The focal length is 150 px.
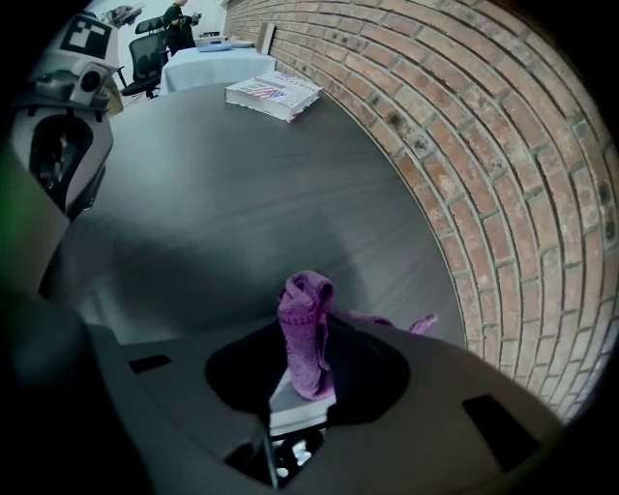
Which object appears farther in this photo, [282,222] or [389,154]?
[389,154]

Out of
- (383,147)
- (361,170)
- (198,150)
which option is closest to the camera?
(198,150)

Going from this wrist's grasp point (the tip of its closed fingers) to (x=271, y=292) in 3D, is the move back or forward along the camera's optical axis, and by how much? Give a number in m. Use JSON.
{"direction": "forward", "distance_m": 0.052}

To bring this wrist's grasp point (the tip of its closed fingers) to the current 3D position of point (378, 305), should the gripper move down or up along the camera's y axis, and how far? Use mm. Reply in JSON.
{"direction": "down", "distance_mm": 39}

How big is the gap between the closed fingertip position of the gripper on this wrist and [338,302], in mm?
90

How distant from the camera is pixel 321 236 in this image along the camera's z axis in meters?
0.201

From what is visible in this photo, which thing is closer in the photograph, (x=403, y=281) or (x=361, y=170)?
(x=403, y=281)

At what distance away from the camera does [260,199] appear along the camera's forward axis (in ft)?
0.618

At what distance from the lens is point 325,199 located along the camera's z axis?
223 mm

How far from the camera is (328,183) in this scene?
0.237 m

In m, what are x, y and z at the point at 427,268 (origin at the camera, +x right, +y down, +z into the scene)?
(0.263, 0.052, 0.266)

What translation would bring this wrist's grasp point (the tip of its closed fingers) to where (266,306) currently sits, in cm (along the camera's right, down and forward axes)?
(-3.9, 1.7, 4.6)

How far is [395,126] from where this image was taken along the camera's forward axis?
288 millimetres

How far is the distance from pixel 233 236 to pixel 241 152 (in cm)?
14.7

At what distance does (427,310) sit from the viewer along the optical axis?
233mm

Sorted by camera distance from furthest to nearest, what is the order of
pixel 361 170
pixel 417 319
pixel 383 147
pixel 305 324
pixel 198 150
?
pixel 383 147 → pixel 361 170 → pixel 417 319 → pixel 198 150 → pixel 305 324

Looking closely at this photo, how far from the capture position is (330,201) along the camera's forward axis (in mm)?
225

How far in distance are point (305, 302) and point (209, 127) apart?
0.334 meters

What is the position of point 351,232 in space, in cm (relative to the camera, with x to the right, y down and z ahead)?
(6.9, -1.9, 22.1)

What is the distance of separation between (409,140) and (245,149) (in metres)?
0.384

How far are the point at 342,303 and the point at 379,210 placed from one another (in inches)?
7.41

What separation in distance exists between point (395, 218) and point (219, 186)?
0.317 meters

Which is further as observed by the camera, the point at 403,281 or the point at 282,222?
the point at 403,281

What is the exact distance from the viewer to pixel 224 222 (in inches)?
6.46

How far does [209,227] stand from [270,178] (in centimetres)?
11.1

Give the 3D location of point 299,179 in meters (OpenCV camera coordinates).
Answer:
(-0.013, -0.104, 0.219)

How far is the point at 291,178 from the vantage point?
0.215m
